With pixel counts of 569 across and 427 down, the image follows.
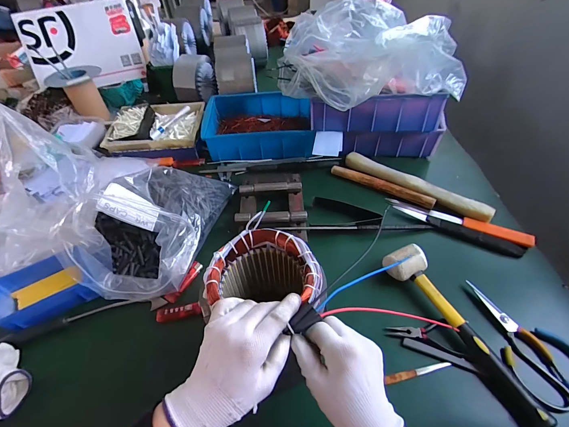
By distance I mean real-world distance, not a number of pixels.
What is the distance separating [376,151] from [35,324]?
30.89 inches

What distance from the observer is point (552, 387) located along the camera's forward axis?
1.365 ft

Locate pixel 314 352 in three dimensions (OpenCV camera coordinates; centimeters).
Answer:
(3.0, 14.0, 28.7)

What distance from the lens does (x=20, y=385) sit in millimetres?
428

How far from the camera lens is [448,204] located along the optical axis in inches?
24.06

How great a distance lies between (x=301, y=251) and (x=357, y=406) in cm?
16.9

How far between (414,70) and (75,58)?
105.9 centimetres

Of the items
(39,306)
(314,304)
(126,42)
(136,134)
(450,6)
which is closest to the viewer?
(314,304)

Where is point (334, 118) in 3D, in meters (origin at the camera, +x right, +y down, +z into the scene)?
(0.114, -0.215, 0.662)

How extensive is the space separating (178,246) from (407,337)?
41.2cm

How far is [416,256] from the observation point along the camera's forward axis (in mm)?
491

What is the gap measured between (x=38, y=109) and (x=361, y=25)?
979 millimetres

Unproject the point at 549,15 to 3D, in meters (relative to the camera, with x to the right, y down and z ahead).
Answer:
(0.823, -0.614, 0.914)

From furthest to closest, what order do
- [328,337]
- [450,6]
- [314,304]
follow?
[450,6], [314,304], [328,337]

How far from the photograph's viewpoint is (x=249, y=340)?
257 millimetres

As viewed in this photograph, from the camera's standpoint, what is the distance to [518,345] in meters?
0.452

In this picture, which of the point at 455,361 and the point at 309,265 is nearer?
the point at 309,265

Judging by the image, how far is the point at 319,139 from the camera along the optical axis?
68.5 cm

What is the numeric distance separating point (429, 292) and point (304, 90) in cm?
45.2

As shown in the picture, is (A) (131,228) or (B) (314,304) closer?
(B) (314,304)

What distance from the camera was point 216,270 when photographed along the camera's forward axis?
34.9 centimetres

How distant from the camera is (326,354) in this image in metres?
0.276
